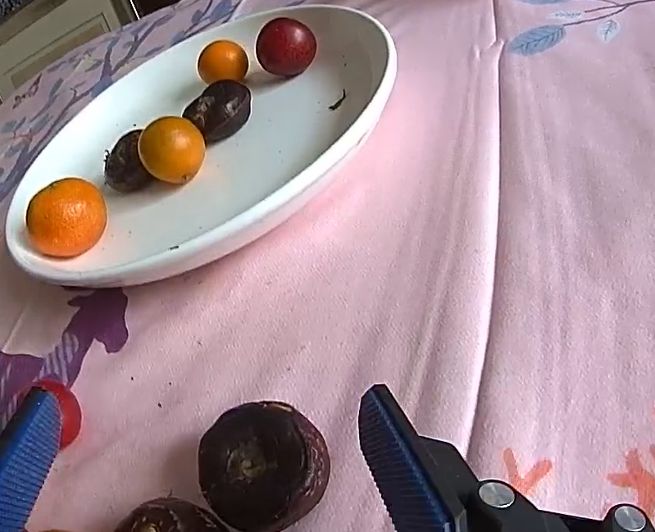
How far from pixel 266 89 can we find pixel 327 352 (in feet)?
0.663

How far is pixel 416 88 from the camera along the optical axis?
0.269m

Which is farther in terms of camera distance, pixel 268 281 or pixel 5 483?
pixel 268 281

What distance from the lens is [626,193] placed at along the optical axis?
0.171 meters

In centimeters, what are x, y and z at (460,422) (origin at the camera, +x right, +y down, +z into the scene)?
(4.2, 4.6, 14.5)

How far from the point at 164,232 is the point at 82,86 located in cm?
37.1

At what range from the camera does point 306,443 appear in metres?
0.138

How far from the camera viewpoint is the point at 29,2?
3.663ft

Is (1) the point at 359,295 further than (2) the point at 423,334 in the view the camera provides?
Yes

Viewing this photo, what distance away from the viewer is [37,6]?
108.8cm

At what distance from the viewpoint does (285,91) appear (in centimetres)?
30.5

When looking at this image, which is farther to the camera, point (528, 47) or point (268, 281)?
point (528, 47)

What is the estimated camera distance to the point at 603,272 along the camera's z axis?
0.157 metres

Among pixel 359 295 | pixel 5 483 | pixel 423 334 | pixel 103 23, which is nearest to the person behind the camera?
pixel 5 483

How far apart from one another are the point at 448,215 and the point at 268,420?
10.9 centimetres

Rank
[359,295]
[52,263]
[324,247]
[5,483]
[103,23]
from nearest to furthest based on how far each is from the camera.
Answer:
[5,483], [359,295], [324,247], [52,263], [103,23]

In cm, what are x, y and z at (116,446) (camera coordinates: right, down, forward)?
(-8.1, 7.3, 17.9)

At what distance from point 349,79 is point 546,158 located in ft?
0.436

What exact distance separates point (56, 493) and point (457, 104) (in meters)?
0.261

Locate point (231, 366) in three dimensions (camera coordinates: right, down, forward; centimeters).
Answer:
(-3.6, 3.9, 19.0)

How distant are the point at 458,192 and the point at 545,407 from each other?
0.331 ft

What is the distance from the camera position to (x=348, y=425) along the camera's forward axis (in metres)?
0.159

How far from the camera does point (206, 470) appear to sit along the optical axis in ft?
0.469
